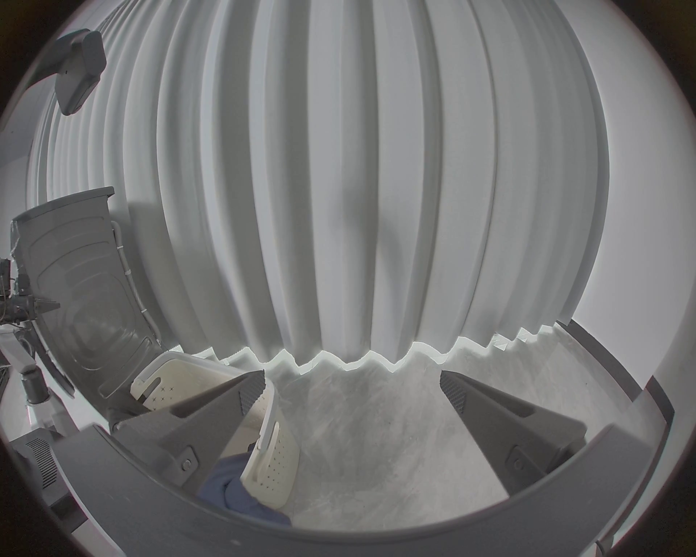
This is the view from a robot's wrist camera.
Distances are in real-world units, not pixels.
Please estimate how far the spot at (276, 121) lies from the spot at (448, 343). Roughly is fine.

1.00m

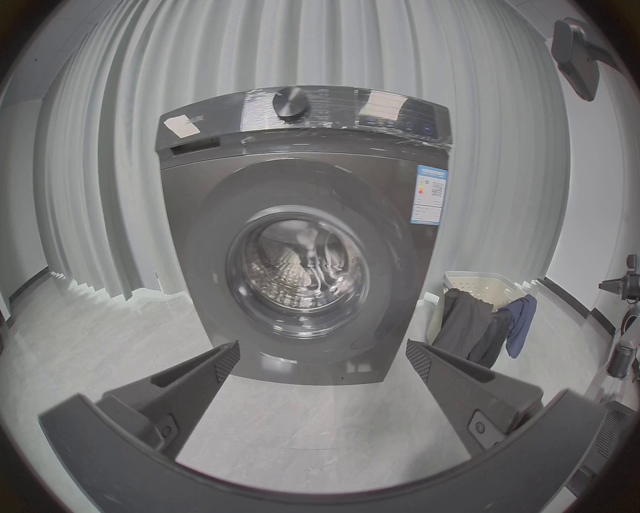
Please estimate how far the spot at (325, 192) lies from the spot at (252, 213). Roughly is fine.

0.14m

